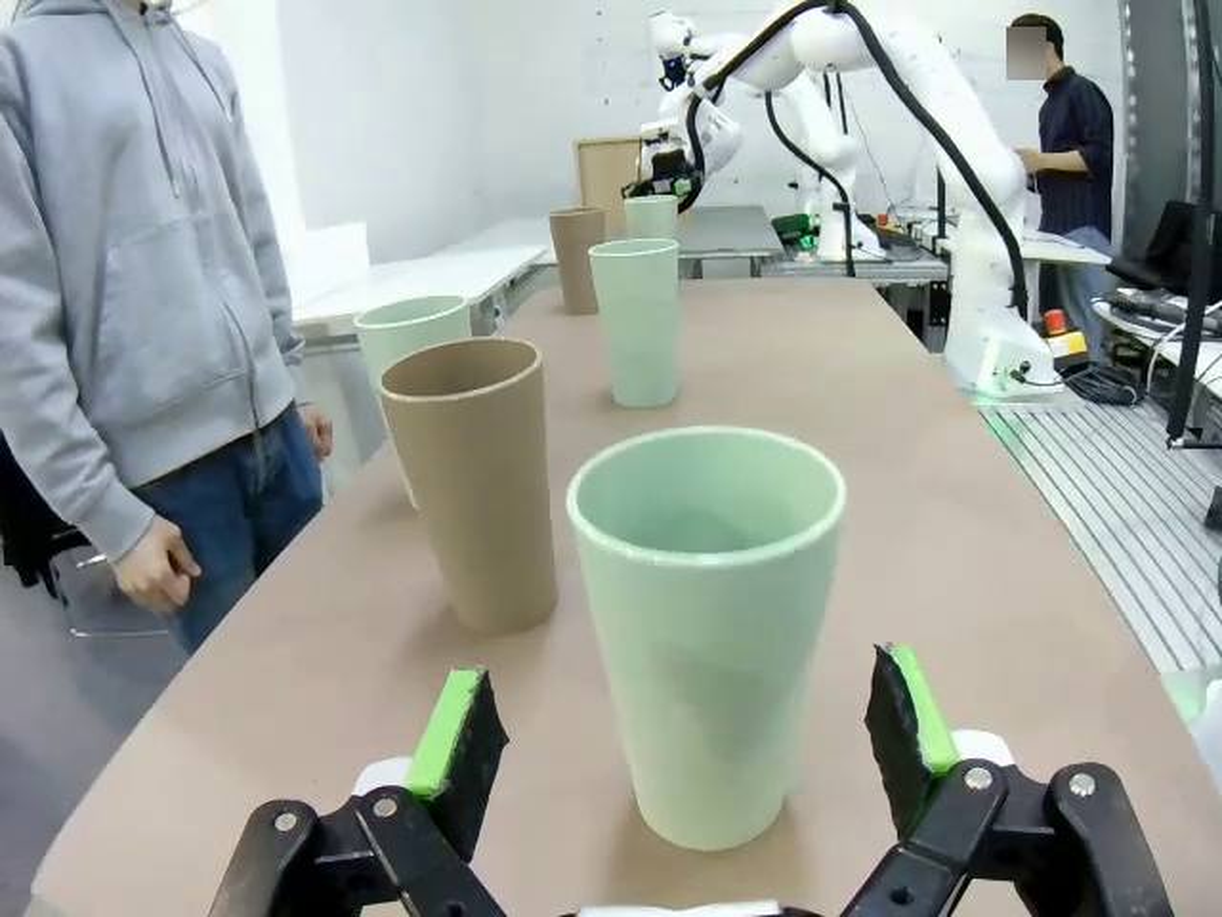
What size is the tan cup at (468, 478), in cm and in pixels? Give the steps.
Real size ≈ 16.8 cm
Edges: (459, 342), (478, 629)
Apparent size = √((478 − 459)² + (629 − 342)²) = 288 px
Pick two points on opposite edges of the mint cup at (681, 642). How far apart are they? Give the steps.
Real size ≈ 7.2 cm
Edges: (604, 661), (823, 610)
Apparent size = √((823 − 604)² + (661 − 610)²) = 225 px
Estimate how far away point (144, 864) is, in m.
0.247
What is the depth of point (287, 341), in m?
0.956
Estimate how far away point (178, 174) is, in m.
0.630
